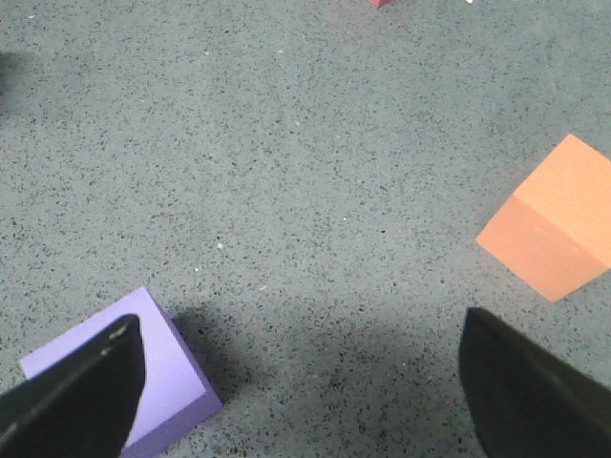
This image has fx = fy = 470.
What distance is the surface at [151, 141] from the camera at (cm)? Format: JSON

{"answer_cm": 33.7}

Depth reading at the surface at [535, 302] (cm)? Format: JSON

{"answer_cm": 29.4}

Could you estimate how far the surface at [308, 365] is from the camera (cm)? Format: JSON

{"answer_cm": 27.2}

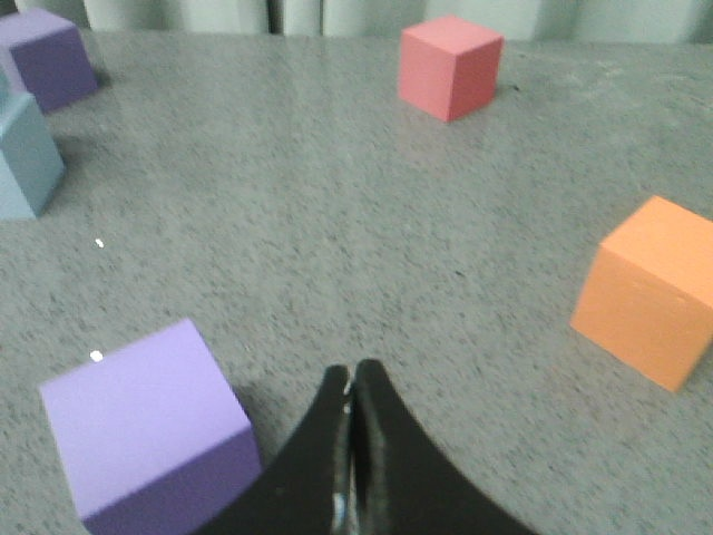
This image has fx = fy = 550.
What distance is the surface at [18, 463] from the camera at (cm)? Format: JSON

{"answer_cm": 25.2}

Depth reading at the surface at [235, 477] (cm)? Format: JSON

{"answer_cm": 21.6}

Could you estimate how far the surface at [559, 495] is from the camera (cm)? Format: JSON

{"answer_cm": 24.4}

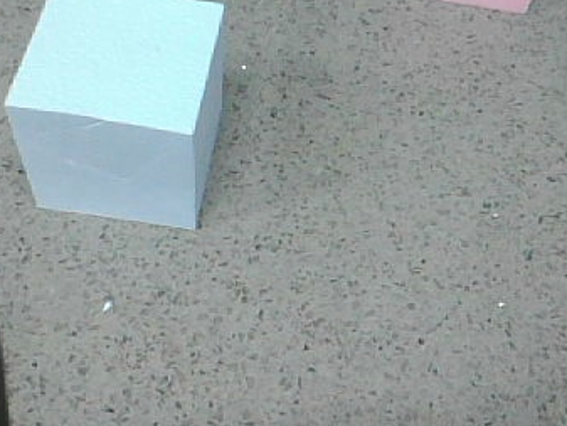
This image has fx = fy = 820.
What distance is the surface at [73, 253] from the camera at (cm)? Format: JSON

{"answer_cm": 30.1}

Depth reading at the surface at [76, 15] (cm)? Format: JSON

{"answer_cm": 28.0}

Could you estimate how far the surface at [222, 0] is from the camera (cm)? Format: JSON

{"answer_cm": 37.3}

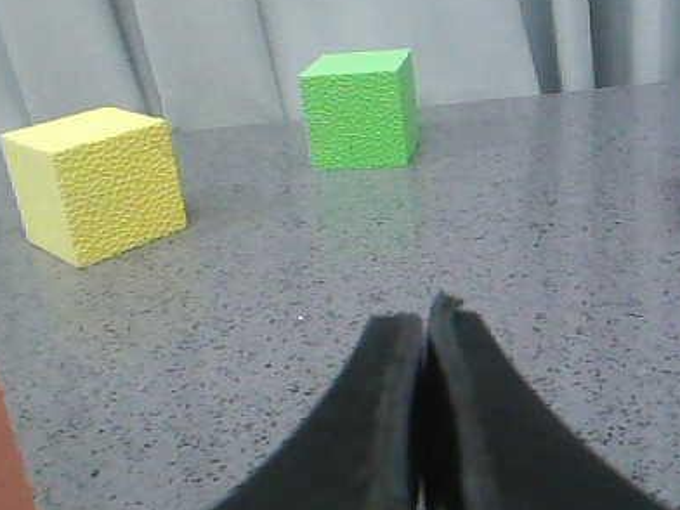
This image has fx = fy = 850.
What distance is the surface at [191, 405] from the camera at (cm)? Format: JSON

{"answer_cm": 30.7}

Depth reading at the surface at [536, 42] (cm)? Format: JSON

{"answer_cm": 62.6}

Could you estimate how far the surface at [196, 264] is from the camera (cm)? Format: JSON

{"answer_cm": 41.6}

